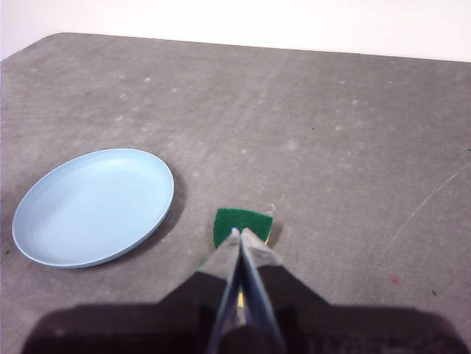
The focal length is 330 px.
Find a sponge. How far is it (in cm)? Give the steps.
Position in the image: (229, 217)
Opposite edges: (213, 227), (271, 227)
Size in the image = 271 − 213 = 58 px
Real size ≈ 6.5 cm
Distance = focal length × real size ÷ size in the image = 330 × 6.5 ÷ 58 = 37.0 cm
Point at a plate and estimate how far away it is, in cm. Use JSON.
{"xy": [97, 206], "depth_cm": 44.7}
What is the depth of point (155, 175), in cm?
46.8
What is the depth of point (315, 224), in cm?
40.5
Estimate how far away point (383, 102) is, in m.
0.58
